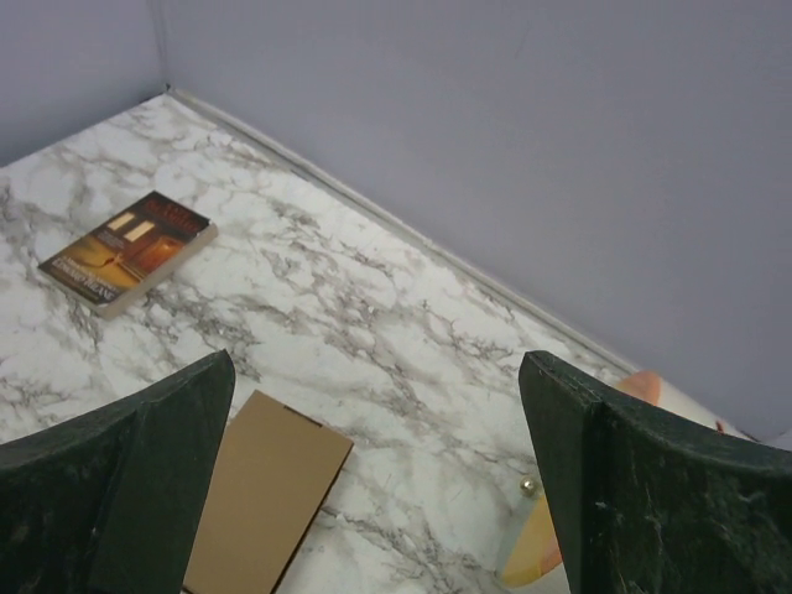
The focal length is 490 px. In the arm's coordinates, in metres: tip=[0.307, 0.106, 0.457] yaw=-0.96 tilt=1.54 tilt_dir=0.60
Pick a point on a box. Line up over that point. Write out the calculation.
Box: pixel (279, 463)
Going straight down, the gripper lands at: (317, 582)
Gap right in the picture ≈ -0.051 m
Gap up in the picture ≈ 0.107 m
Picture right, in the arm's axes = (cos(yaw), sin(yaw)) = (cos(-0.96), sin(-0.96)) = (0.574, -0.819)
Picture up, in the arm's axes = (-sin(yaw), cos(yaw)) = (0.819, 0.574)
Move = gap right * picture right + gap up * picture up = -0.051 * (0.574, -0.819) + 0.107 * (0.819, 0.574) = (0.058, 0.103) m
Target = tip + move = (0.307, 0.106) + (0.058, 0.103) = (0.365, 0.209) m
Distance to move = sqrt(0.058^2 + 0.103^2) = 0.118 m
Already lined up (within 0.02 m)? 0.118 >= 0.02, so no
